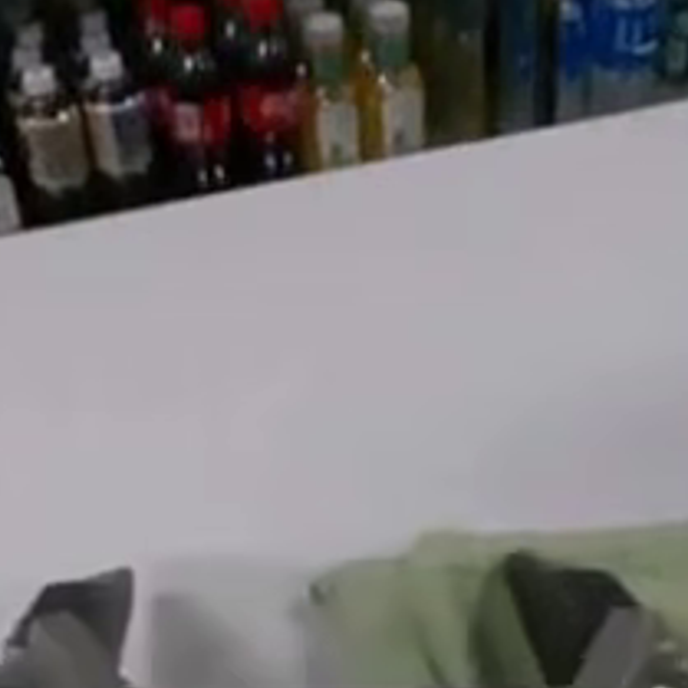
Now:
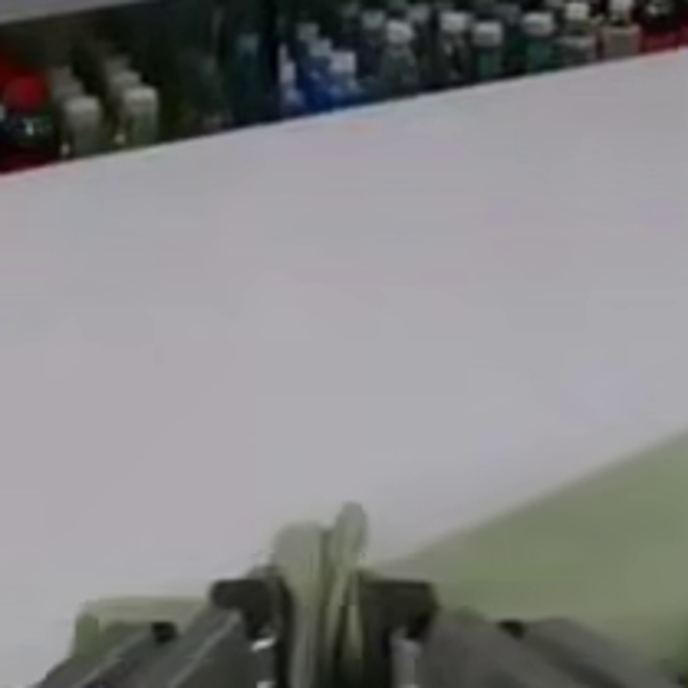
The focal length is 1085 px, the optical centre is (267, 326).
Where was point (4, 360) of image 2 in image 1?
[223, 537]
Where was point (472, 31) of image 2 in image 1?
out of view
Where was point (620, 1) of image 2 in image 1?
out of view
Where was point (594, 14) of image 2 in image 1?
out of view
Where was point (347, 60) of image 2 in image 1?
out of view
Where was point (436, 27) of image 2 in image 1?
out of view
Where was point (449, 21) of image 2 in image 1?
out of view
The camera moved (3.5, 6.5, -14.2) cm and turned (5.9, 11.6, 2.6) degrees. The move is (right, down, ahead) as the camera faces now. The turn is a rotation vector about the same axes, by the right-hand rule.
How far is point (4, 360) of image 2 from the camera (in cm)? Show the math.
Match in image 1: (223, 537)
Lens distortion: small
Without the rotation = (223, 537) rotated by (-5.9, -11.6, -2.6) degrees = (7, 671)
Shift in y = 671 - 360 = 311 px
Pixels from centre = 671 - 326 = 345 px
Depth = (focal length · move down - pixels from centre · move ahead) / shift = (1085 · 6.5 - 345 · (-14.2)) / 311 = (7052.5 - (-4899)) / 311 = 11951.5 / 311 = 38.4 cm
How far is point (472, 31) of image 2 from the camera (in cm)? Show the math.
Match in image 1: out of view, so can't triangulate
Estimated depth ≈ 145.3 cm
